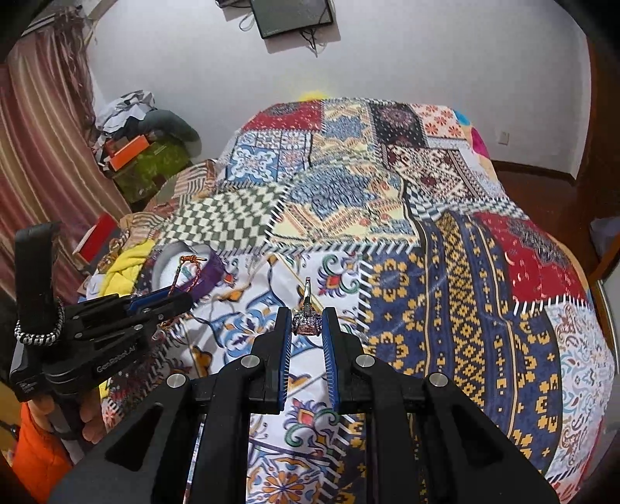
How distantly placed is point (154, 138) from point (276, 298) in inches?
61.54

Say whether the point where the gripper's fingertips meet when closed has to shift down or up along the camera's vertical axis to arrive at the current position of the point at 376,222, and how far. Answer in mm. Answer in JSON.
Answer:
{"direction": "up", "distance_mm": 77}

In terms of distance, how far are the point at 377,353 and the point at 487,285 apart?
0.116m

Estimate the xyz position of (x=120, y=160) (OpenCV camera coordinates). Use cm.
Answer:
(-113.1, -59.6, 108.3)

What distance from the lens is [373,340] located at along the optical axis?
0.677 feet

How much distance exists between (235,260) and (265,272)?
0.202 ft

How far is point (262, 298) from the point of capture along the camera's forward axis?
0.258 m

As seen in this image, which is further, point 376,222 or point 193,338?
point 376,222

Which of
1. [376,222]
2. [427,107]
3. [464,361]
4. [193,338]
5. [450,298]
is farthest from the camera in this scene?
[427,107]

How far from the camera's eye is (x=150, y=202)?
1.025m

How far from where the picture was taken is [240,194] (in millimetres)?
367

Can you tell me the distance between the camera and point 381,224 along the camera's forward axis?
0.275m

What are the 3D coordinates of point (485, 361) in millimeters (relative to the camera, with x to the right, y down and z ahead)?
(128, 74, 119)

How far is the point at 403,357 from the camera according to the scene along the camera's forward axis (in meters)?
0.181

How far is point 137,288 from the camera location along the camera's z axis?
12.70 inches

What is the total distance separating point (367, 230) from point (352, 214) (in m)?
0.036

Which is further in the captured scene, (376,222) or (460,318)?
(376,222)

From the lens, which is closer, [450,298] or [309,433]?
[309,433]

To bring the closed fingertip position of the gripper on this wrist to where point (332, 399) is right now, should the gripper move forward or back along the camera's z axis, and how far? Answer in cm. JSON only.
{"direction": "back", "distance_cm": 5.9}

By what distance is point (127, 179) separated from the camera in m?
1.264

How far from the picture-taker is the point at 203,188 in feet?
3.053

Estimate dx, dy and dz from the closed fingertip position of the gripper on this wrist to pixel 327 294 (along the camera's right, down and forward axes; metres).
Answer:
(0.024, 0.002, 0.110)

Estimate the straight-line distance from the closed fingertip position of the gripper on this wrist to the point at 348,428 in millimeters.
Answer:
108

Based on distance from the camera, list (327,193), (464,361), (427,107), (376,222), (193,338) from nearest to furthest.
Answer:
(464,361) → (193,338) → (376,222) → (327,193) → (427,107)

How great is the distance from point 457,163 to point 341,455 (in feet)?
1.992

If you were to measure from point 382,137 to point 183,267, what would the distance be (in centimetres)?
53.7

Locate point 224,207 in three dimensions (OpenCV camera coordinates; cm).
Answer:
(-12.5, -7.9, 36.7)
